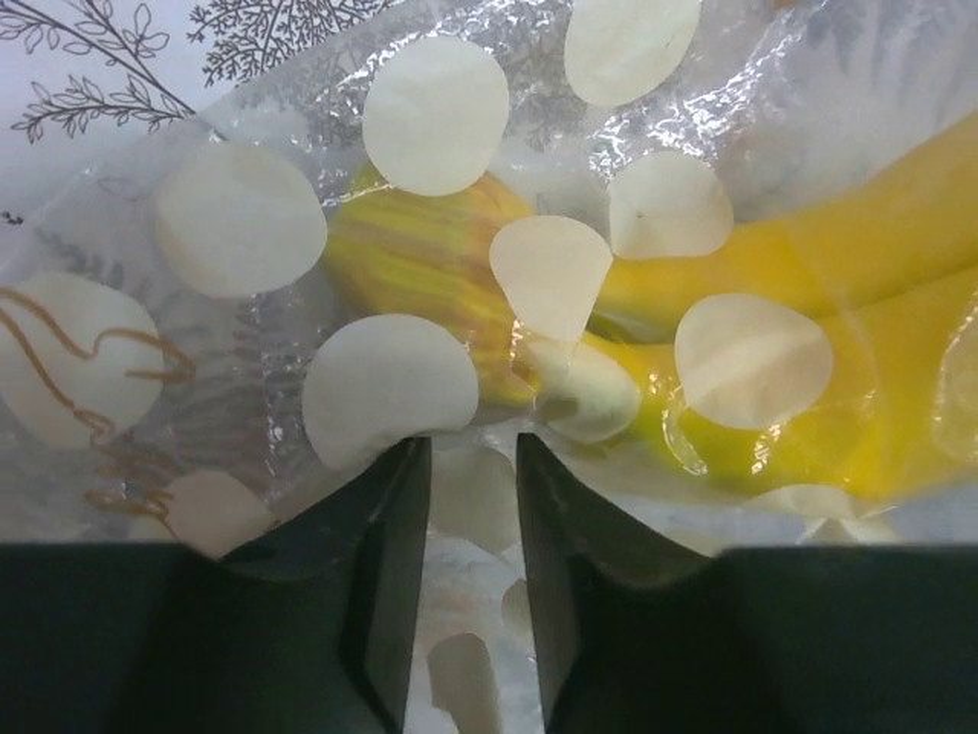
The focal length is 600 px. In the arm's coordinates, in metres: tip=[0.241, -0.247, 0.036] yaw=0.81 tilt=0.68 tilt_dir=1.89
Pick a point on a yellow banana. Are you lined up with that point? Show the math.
Yellow banana: at (897, 233)
Going straight down, the gripper lands at: (471, 445)
Error right in the image ≈ 0.093 m
Error up in the image ≈ 0.053 m
Image right, in the arm's axes = (cos(yaw), sin(yaw)) = (cos(0.81), sin(0.81)) = (0.689, 0.724)
Image up, in the arm's axes = (-sin(yaw), cos(yaw)) = (-0.724, 0.689)
Move = error right · image right + error up · image up = 0.093 · (0.689, 0.724) + 0.053 · (-0.724, 0.689) = (0.026, 0.104) m
New position = tip + move = (0.241, -0.247) + (0.026, 0.104) = (0.267, -0.143) m
Distance to move = √(0.026² + 0.104²) = 0.107 m
Lined up (within 0.02 m)? 0.107 ≥ 0.02, so no
